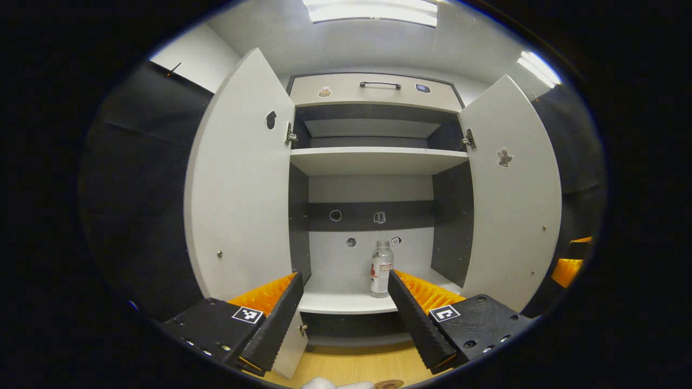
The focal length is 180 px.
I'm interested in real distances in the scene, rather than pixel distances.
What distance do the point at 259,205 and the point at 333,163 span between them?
260 millimetres

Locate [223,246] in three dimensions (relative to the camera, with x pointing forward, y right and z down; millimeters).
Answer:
(141, -132, 57)

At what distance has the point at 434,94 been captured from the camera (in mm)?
362

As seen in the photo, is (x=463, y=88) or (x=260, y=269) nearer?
(x=260, y=269)

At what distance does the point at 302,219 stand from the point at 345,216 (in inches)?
6.18

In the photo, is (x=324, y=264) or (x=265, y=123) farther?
(x=324, y=264)

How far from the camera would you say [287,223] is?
0.330m

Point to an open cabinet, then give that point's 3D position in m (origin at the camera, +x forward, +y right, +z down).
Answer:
[373,92], at (0.361, 0.059, -0.301)

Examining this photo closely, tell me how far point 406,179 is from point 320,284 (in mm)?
520

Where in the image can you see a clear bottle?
(381, 268)

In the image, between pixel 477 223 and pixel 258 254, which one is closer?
pixel 258 254

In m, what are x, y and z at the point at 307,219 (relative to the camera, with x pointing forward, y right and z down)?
(0.582, -0.145, 0.082)

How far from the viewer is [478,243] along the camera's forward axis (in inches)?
13.01

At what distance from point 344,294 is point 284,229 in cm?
31.1

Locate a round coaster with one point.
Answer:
(389, 384)

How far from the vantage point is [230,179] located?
0.529ft

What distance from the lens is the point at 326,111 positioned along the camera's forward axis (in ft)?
1.305

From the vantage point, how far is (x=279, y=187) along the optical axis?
0.984 ft

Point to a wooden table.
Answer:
(357, 367)

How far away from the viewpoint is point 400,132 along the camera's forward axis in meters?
0.553

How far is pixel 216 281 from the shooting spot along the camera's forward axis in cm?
11.5
